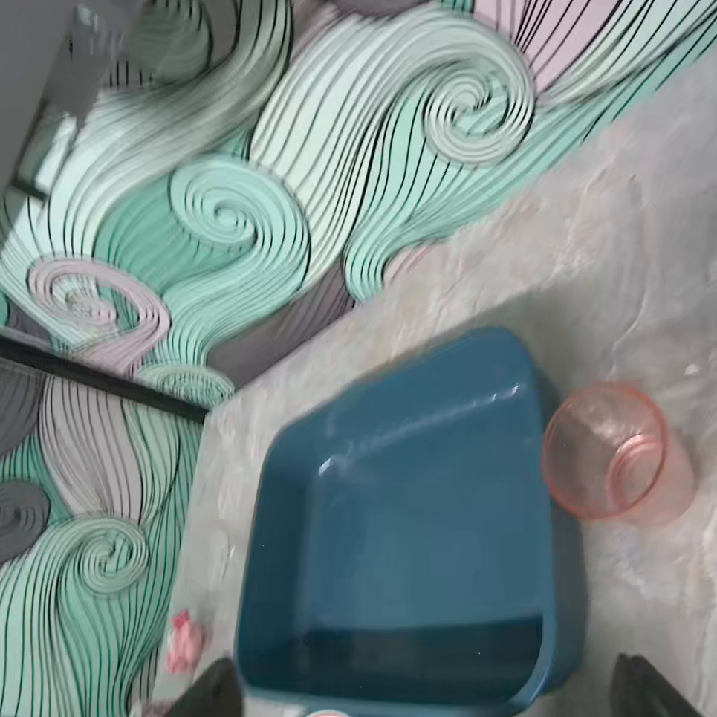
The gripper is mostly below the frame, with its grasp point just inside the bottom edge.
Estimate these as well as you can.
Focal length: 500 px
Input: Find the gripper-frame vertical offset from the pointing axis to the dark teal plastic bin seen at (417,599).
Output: 10.0 inches down
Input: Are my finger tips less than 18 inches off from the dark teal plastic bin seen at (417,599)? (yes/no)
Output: Yes
